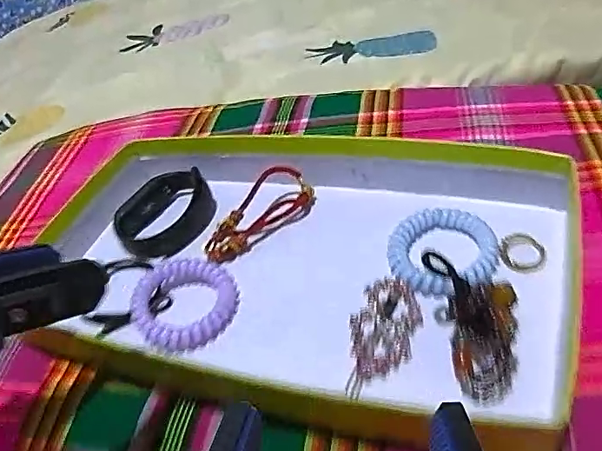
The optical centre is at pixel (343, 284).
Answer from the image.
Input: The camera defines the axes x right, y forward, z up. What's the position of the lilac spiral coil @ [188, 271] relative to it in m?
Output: -0.078, 0.264, 0.006
